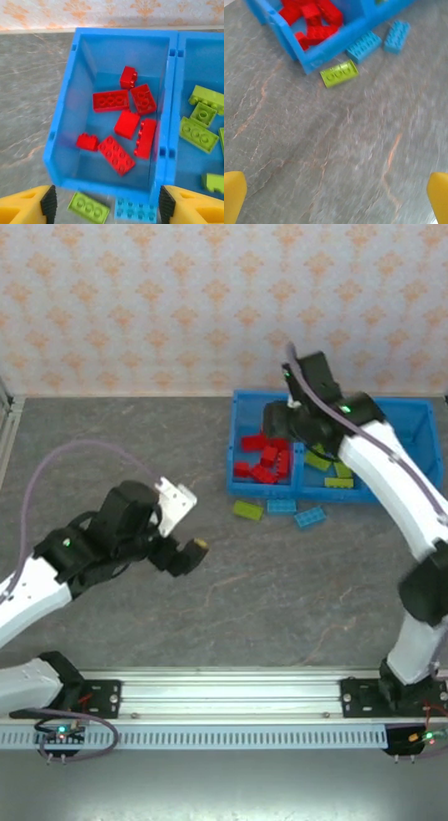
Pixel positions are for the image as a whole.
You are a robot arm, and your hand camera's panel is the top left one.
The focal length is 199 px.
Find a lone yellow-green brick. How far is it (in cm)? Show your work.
Position in the image: (89, 209)
Edge pixels: (71, 199), (105, 218)
Span in the image = √((105 − 71)² + (218 − 199)²) = 39 px
Real span ≈ 6.4 cm
Distance = focal length × real span / span in the image = 199 × 6.4 / 39 = 32.7 cm
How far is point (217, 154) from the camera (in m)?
0.32
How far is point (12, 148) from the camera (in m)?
0.38
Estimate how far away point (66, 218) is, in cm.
33.2
